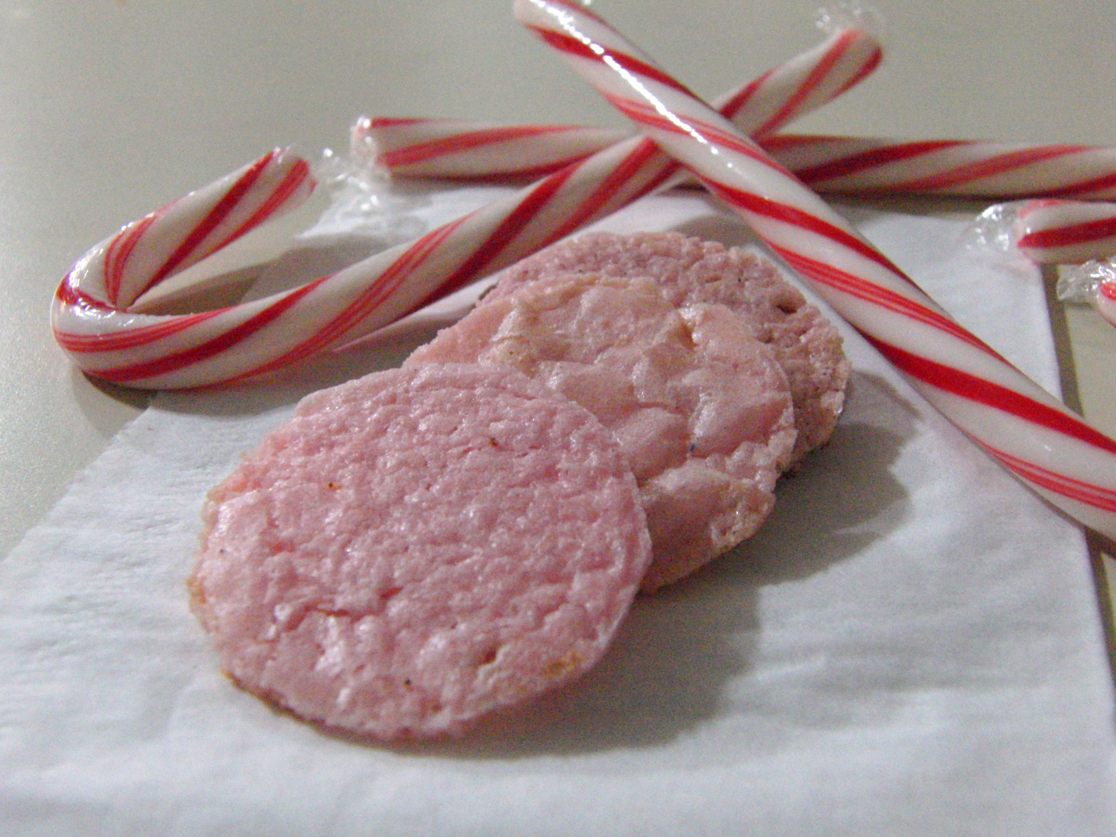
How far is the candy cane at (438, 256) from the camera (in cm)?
21.3
